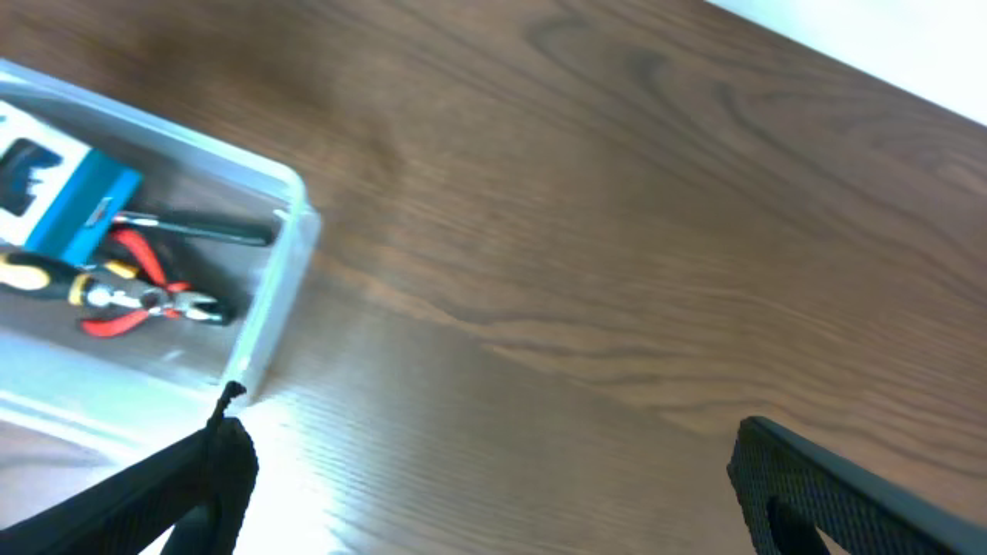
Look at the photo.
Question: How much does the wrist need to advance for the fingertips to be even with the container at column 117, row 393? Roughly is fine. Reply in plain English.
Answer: For the fingertips to be even with the container at column 117, row 393, the arm must advance 9 inches.

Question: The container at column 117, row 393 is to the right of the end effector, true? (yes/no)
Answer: No

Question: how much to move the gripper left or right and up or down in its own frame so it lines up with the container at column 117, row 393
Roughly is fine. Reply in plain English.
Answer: To line the gripper up with the container at column 117, row 393 in its own frame, it should move 11 inches to the left and 6 inches down.

